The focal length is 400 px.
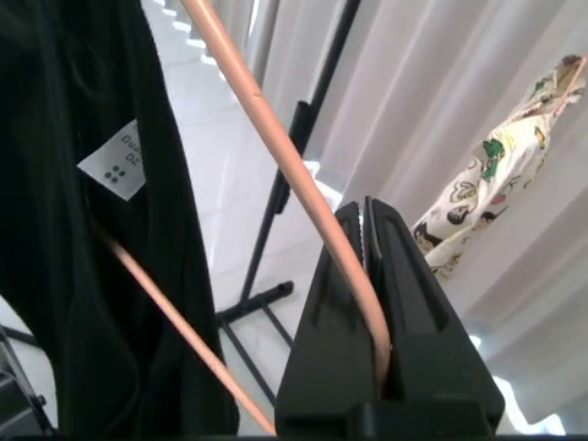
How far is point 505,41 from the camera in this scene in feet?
3.285

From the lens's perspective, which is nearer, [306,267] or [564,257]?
[564,257]

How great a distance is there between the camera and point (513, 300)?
4.036 feet

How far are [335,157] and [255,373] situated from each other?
0.934m

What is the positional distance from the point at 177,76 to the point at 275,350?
1.451 metres

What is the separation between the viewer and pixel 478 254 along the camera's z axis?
125.9cm

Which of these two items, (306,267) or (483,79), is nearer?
(483,79)

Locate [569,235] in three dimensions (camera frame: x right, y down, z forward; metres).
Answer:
(0.753, 0.042, 1.016)

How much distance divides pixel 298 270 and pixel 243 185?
0.429 meters

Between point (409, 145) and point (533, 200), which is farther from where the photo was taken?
point (409, 145)

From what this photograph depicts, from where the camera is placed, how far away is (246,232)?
1476 millimetres

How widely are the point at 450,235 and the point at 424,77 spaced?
98.8 cm

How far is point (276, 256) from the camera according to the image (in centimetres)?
145.4

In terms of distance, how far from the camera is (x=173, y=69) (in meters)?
2.023

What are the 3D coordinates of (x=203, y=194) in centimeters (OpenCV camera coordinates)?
(-33.8, -10.1, 154.5)

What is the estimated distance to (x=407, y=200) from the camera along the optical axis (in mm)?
1428

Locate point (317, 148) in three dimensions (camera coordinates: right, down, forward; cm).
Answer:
(10.9, -31.7, 174.8)

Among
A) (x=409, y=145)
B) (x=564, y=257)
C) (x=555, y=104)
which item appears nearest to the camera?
(x=555, y=104)

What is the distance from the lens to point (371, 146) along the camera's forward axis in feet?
4.776

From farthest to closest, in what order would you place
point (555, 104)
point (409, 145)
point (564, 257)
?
point (409, 145) > point (564, 257) > point (555, 104)

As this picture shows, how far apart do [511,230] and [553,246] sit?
122 millimetres

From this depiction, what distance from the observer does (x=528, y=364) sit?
1.192 metres

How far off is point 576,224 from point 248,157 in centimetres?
123.8
